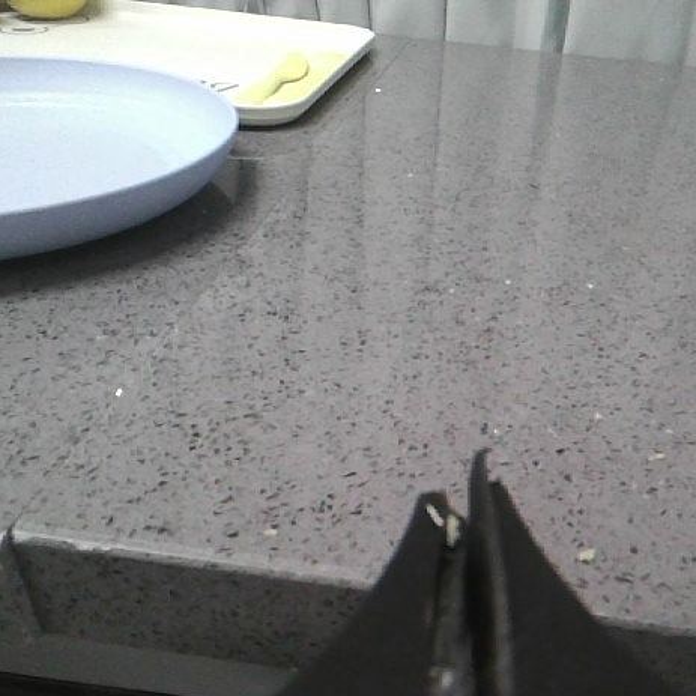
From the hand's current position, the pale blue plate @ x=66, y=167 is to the left.
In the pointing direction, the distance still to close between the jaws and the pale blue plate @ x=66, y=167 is 27.0 centimeters.
